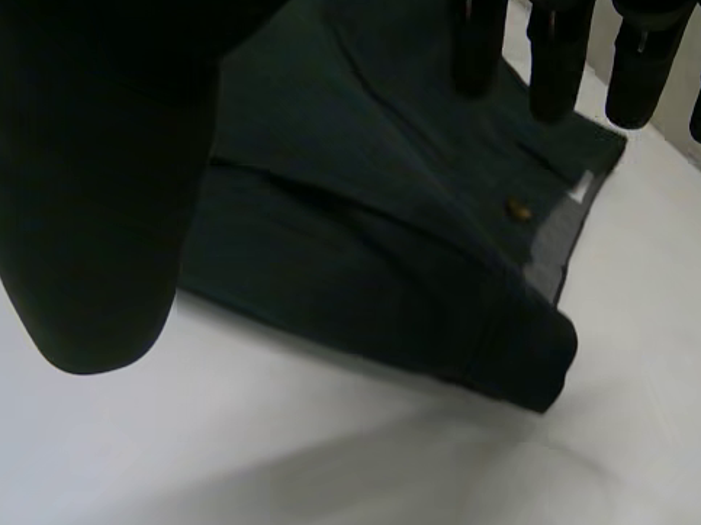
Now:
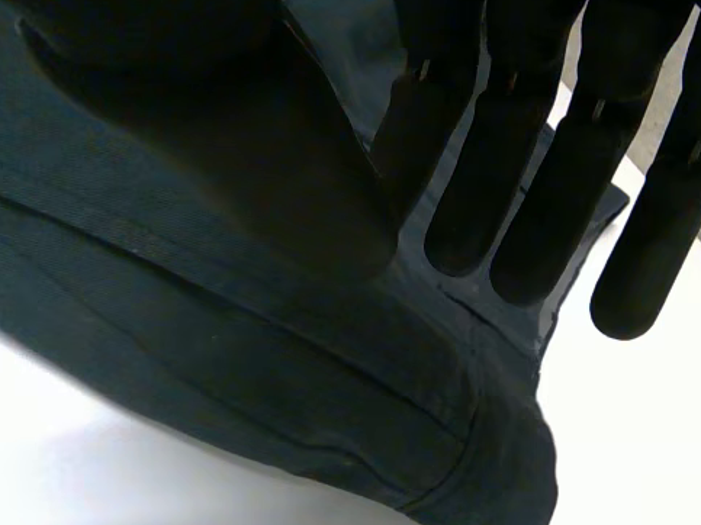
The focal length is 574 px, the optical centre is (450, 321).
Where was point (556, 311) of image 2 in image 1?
[565, 265]
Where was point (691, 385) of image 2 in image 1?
[698, 311]
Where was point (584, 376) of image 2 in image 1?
[597, 315]
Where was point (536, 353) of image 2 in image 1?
[552, 300]
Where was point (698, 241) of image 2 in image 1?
out of view
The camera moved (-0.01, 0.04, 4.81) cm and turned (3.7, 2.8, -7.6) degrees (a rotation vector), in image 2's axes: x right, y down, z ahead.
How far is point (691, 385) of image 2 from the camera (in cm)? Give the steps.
Match in image 1: (698, 311)
Lens distortion: small
Without the rotation = (698, 311) rotated by (-3.7, -2.8, 7.6) degrees = (663, 378)
Disparity in x = 663 − 691 = -28 px
Pixels from centre = 663 − 450 = 213 px
Depth = (focal length × move right − pixels from centre × move ahead) ÷ disparity = (574 × (-0.01) − 213 × 4.81) ÷ (-28) = (-5.74 − 1024.53) ÷ (-28) = -1030.27 ÷ (-28) = 36.8 cm
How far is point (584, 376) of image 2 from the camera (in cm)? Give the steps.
Match in image 1: (597, 315)
Lens distortion: small
Without the rotation = (597, 315) rotated by (-3.7, -2.8, 7.6) degrees = (565, 369)
Disparity in x = 565 − 584 = -19 px
Pixels from centre = 565 − 450 = 115 px
Depth = (focal length × move right − pixels from centre × move ahead) ÷ disparity = (574 × (-0.01) − 115 × 4.81) ÷ (-19) = (-5.74 − 553.15) ÷ (-19) = -558.89 ÷ (-19) = 29.4 cm
